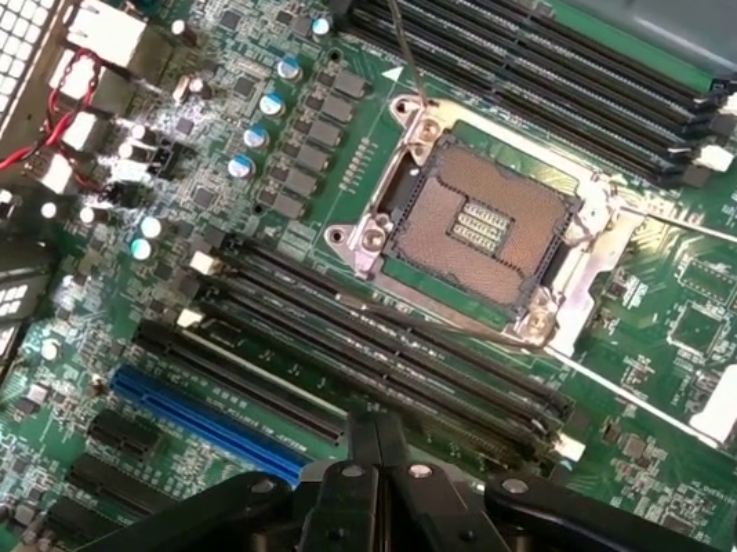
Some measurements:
Prompt: Would you mind estimating how wide the bare CPU socket is?
Response: The bare CPU socket is approximately 0.058 m in width.

Prompt: Estimate how far from the lens the bare CPU socket is.
Response: The bare CPU socket appears at a camera distance of 0.209 m.

